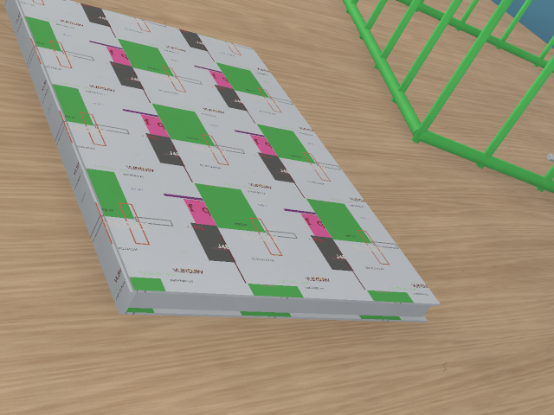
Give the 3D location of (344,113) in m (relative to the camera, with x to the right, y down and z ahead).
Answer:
(0.039, -0.054, 0.473)

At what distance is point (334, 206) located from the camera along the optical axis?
0.352 m

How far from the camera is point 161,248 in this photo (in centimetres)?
27.1

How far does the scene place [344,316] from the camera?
0.307 m

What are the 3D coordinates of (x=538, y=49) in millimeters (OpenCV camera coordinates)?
(286, -172, 891)

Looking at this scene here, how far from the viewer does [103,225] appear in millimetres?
268

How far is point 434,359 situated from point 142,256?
123 millimetres

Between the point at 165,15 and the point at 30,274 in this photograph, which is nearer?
the point at 30,274

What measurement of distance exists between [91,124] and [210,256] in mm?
76

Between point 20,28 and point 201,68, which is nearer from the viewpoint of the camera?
point 20,28

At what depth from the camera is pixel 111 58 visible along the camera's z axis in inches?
14.38

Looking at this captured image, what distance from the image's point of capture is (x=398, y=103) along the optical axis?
1.698 feet

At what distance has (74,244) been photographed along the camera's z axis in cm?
26.9

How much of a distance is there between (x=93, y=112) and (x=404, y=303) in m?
0.142

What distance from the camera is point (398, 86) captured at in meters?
0.530

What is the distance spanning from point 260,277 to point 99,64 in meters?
0.133

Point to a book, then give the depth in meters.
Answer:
[204,176], 0.321 meters

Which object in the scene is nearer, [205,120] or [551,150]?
[205,120]
